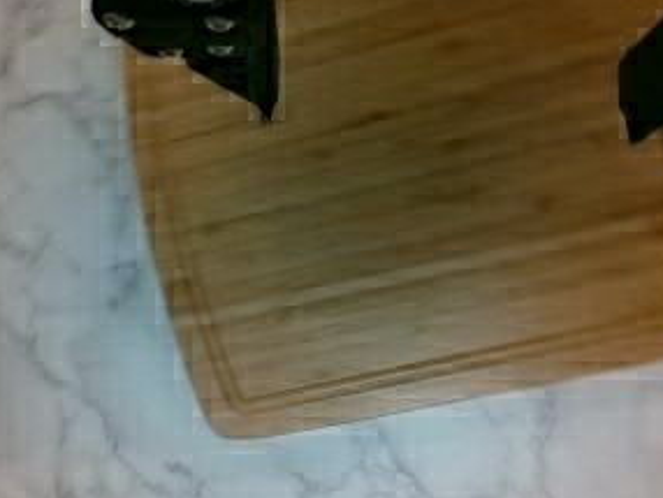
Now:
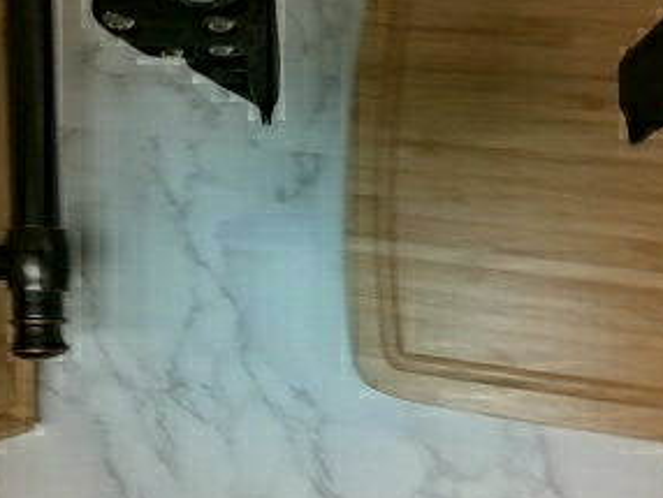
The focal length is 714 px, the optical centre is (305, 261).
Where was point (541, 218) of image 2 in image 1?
[317, 254]
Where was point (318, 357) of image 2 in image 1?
[181, 430]
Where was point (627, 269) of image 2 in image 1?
[394, 272]
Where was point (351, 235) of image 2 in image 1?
[174, 316]
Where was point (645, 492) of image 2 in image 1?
[476, 448]
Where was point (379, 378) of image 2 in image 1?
[230, 428]
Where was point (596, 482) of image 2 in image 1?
[436, 454]
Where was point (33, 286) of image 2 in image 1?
out of view
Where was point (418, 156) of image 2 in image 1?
[208, 236]
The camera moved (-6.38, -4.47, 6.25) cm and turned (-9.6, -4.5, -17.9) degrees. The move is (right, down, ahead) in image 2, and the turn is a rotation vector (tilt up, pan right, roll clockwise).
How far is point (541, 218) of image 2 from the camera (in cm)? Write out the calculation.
Same point in image 1: (317, 254)
Lens distortion: small
Without the rotation = (317, 254) rotated by (9.6, 4.5, 17.9) degrees = (394, 148)
Parallax in x = 394 - 541 = -147 px
Pixels from centre = 394 - 305 = 89 px
Depth = (focal length · move right - pixels from centre · move ahead) / parallax = (714 · (-6.38) - 89 · 6.25) / (-147) = (-4555.32 - 556.25) / (-147) = -5111.57 / (-147) = 34.8 cm
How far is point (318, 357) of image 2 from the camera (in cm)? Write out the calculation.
Same point in image 1: (181, 430)
Lens distortion: small
Without the rotation = (181, 430) rotated by (9.6, 4.5, 17.9) degrees = (213, 272)
Parallax in x = 213 - 318 = -105 px
Pixels from centre = 213 - 305 = -92 px
Depth = (focal length · move right - pixels from centre · move ahead) / parallax = (714 · (-6.38) - (-92) · 6.25) / (-105) = (-4555.32 - (-575)) / (-105) = -3980.32 / (-105) = 37.9 cm
